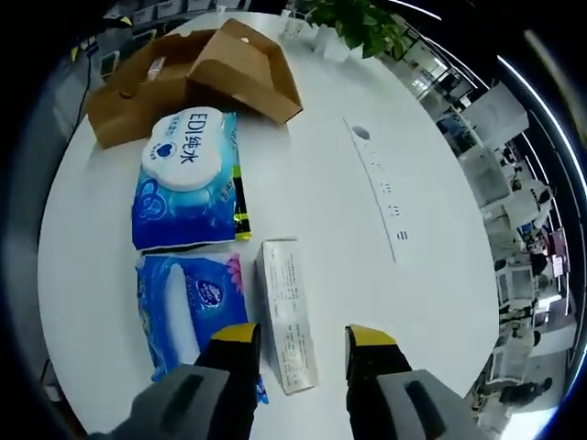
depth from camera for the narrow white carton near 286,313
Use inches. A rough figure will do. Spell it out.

five inches

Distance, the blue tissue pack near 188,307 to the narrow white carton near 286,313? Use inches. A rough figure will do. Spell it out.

three inches

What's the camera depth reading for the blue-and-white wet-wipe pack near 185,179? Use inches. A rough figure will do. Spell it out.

five inches

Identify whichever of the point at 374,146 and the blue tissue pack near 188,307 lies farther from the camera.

the point at 374,146

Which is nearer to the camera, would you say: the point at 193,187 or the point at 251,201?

the point at 193,187

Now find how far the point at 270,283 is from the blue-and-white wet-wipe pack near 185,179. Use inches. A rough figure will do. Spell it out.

four inches

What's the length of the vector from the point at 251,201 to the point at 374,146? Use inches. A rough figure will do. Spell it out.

eleven inches

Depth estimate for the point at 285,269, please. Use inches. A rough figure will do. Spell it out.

five inches

